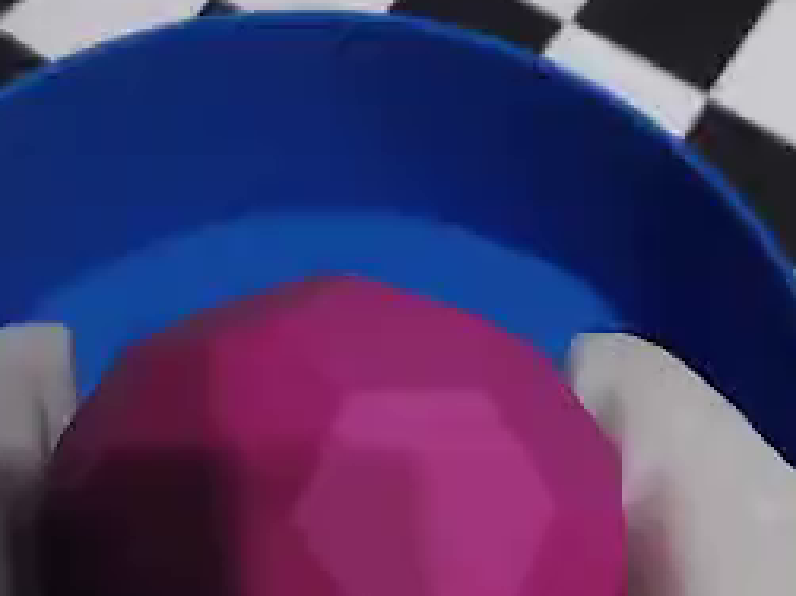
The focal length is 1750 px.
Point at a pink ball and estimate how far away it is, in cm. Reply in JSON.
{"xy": [337, 518], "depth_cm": 8.8}
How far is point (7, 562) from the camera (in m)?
0.09
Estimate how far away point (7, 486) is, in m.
0.10
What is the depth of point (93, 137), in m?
0.18
